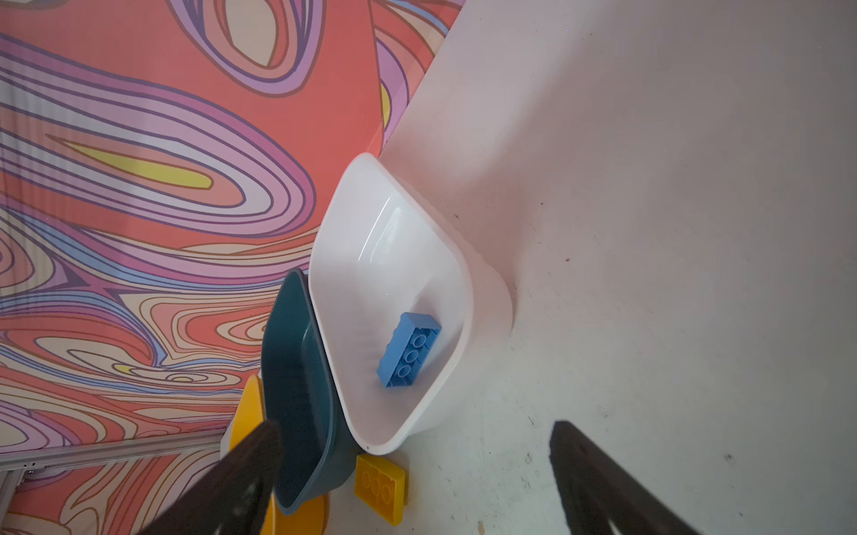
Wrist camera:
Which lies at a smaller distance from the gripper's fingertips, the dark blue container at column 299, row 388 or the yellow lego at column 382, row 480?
yellow lego

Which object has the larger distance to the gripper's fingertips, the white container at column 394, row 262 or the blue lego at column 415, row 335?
white container

